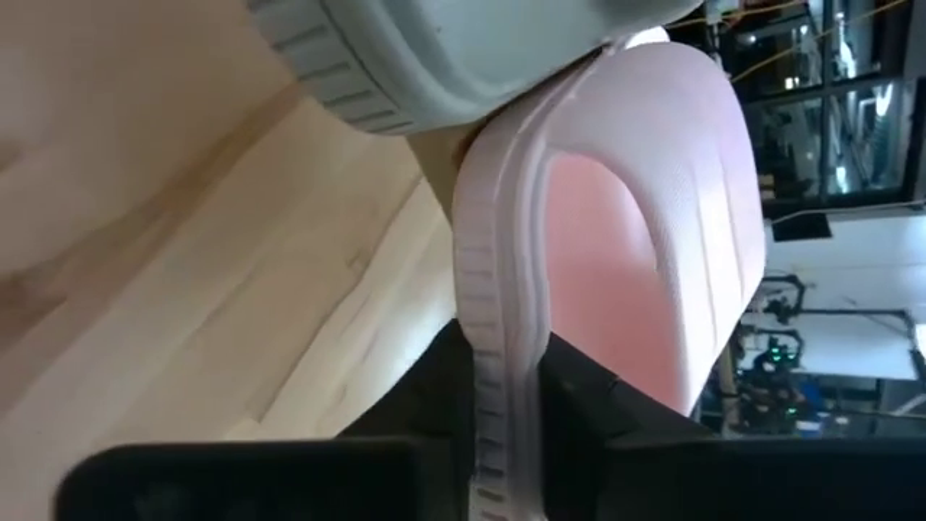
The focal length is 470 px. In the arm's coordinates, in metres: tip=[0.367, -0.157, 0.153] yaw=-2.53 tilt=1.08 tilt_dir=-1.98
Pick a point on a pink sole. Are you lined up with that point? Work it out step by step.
Pink sole: pixel (492, 333)
Where the gripper would land, going straight down: (155, 325)
Error right in the picture: about -0.022 m (measured parallel to the ground, though from here the point appears right of the landing spot)
Error up in the picture: about 0.001 m
Picture right, in the arm's axes = (cos(yaw), sin(yaw)) = (cos(-2.53), sin(-2.53)) = (-0.819, -0.574)
Picture up, in the arm's axes = (-sin(yaw), cos(yaw)) = (0.574, -0.819)
Move = error right * picture right + error up * picture up = -0.022 * (-0.819, -0.574) + 0.001 * (0.574, -0.819) = (0.019, 0.012) m
Target = tip + move = (0.367, -0.157) + (0.019, 0.012) = (0.386, -0.145) m
Length of the move = sqrt(0.019^2 + 0.012^2) = 0.022 m
Lined up (within 0.02 m)? 0.022 >= 0.02, so no
